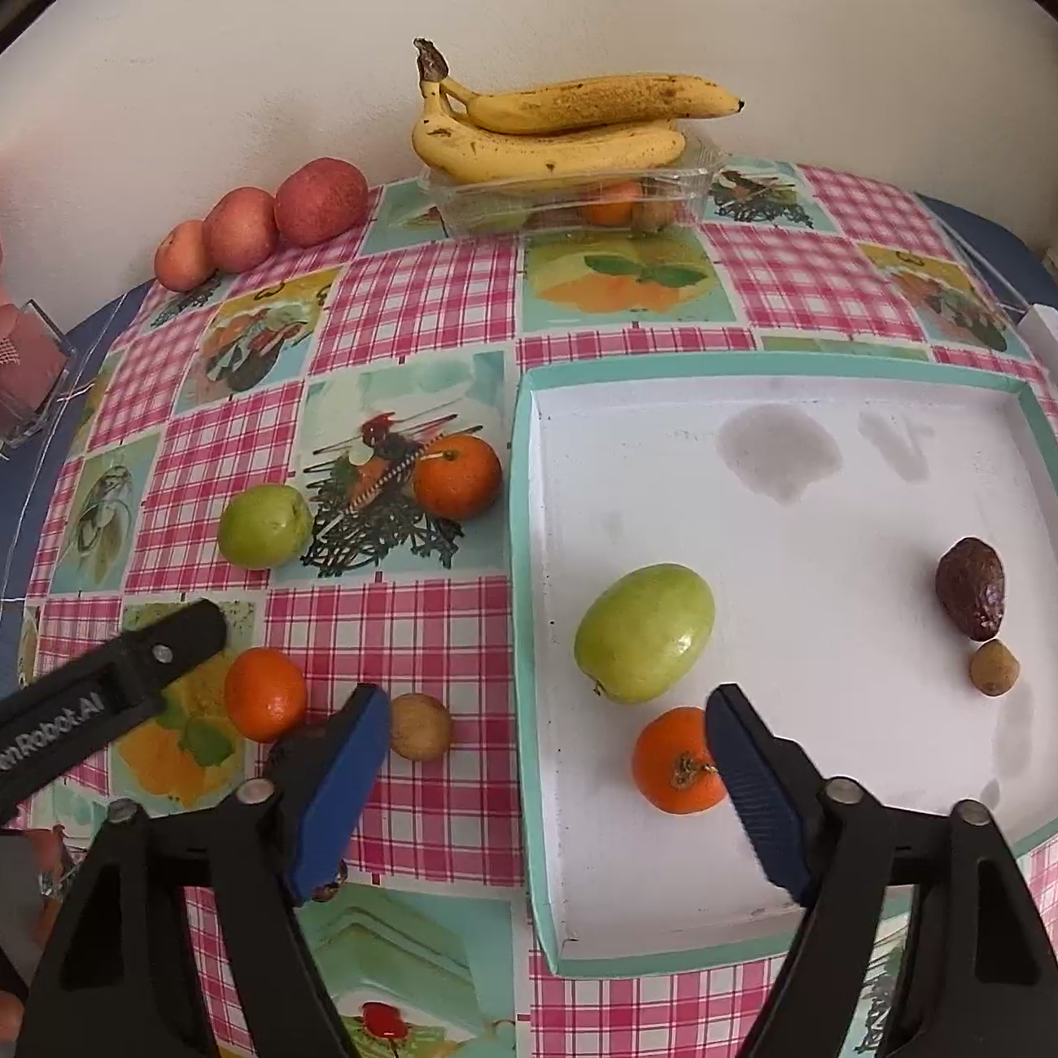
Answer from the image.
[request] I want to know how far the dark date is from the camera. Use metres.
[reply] 0.143
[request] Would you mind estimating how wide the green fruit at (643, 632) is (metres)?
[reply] 0.048
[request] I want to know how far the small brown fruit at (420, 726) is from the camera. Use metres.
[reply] 0.159
